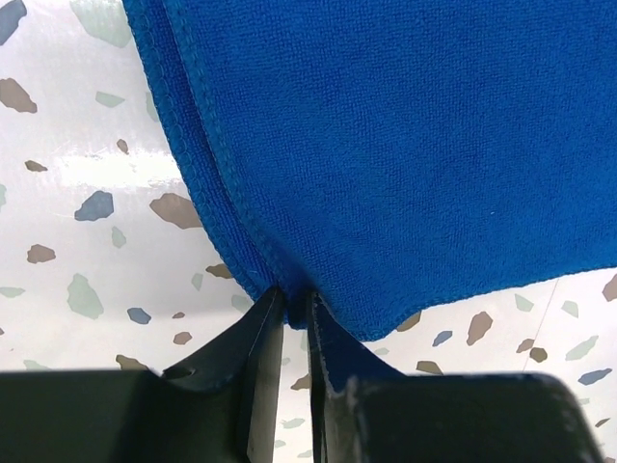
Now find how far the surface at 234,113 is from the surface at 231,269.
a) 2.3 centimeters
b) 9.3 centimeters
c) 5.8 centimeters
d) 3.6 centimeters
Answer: c
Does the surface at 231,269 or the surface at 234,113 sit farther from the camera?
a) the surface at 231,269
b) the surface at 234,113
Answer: a
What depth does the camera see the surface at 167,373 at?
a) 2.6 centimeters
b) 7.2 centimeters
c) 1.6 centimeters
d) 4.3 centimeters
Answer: b
